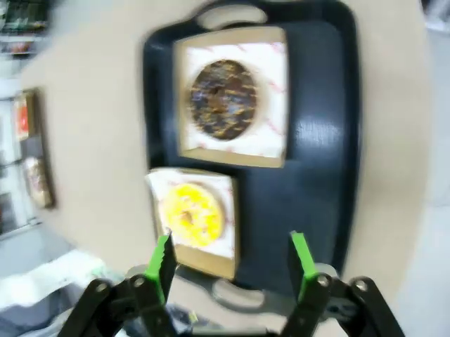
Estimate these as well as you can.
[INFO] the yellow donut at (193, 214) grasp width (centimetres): 8.9
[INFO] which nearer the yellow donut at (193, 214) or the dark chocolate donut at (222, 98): dark chocolate donut
